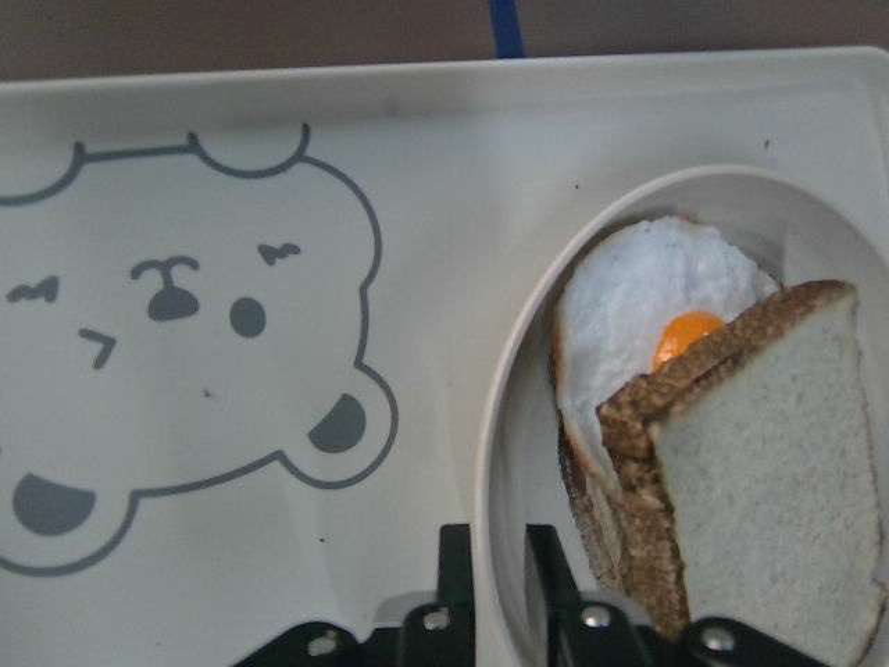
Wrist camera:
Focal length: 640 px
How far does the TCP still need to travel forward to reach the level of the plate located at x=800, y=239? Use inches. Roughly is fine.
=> 4 in more.
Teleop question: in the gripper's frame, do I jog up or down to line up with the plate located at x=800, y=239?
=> For pointing at the plate located at x=800, y=239, the required vertical shift in the tool frame is up.
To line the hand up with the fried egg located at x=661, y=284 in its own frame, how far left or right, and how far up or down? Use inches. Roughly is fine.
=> The in-plane displacement from the gripper axis to the fried egg located at x=661, y=284 amounts to 2 in to the right and 3 in up.
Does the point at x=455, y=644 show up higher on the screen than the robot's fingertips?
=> No.
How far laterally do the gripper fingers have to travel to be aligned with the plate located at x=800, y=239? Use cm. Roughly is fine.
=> 12 cm to the right to line up with the plate located at x=800, y=239.
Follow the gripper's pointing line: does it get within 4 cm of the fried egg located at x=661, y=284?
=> no
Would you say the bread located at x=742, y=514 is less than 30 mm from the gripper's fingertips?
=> no
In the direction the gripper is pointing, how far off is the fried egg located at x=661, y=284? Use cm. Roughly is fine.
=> Approx. 4 cm.
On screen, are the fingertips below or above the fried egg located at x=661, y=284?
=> The fingertips appear below the fried egg located at x=661, y=284 in the image.
